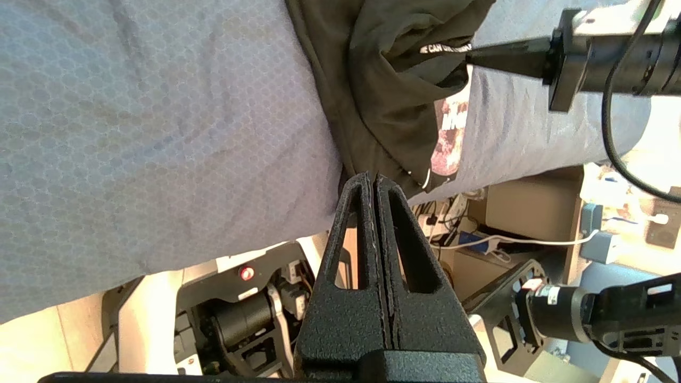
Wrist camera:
The surface at (98, 259) and the garment at pixel (383, 80): which of them is farther from the lens? Answer: The garment at pixel (383, 80)
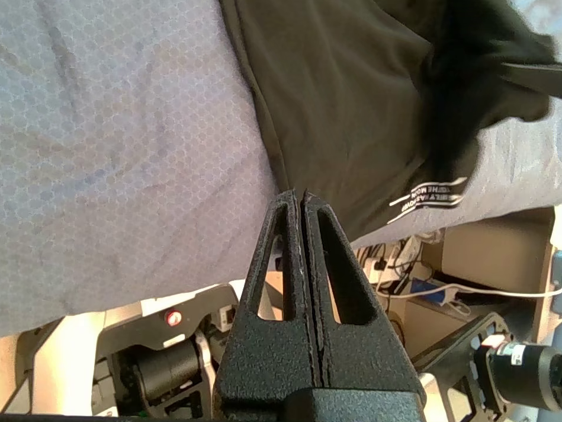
The surface at (426, 106) and the shirt at pixel (335, 99): which of them is farther from the lens? Answer: The surface at (426, 106)
